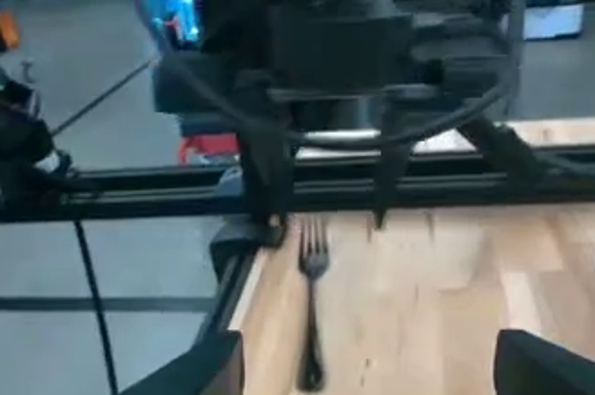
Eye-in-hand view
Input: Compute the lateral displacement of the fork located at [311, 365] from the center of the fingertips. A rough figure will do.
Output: left 1 cm
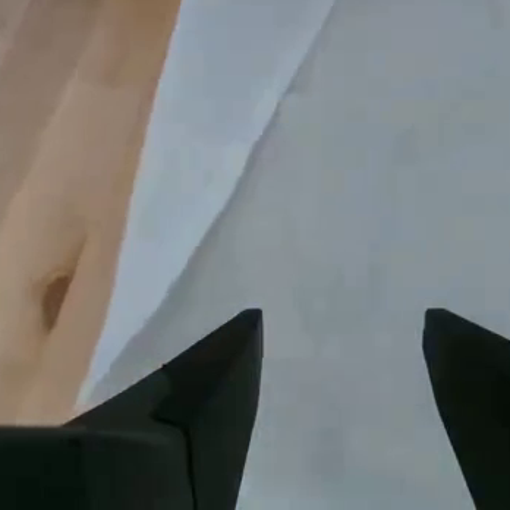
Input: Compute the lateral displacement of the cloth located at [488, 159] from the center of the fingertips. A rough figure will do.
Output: right 7 cm
